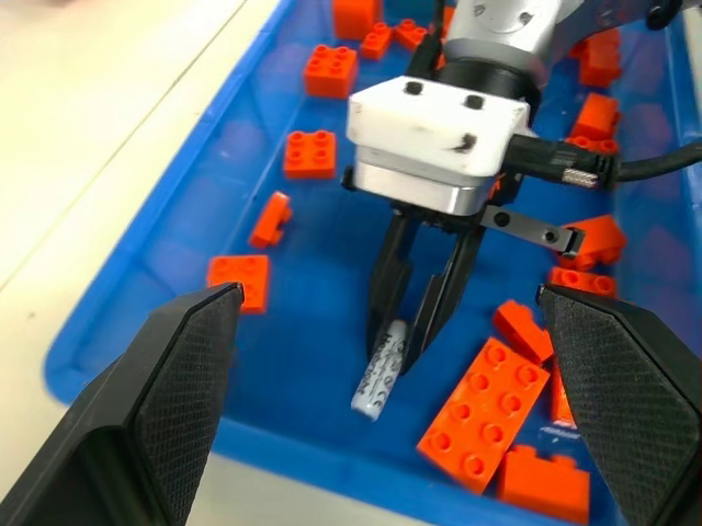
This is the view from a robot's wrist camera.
The orange toy brick located at [466, 441] length?
A. 4.9 inches
B. 2.3 inches
=> B
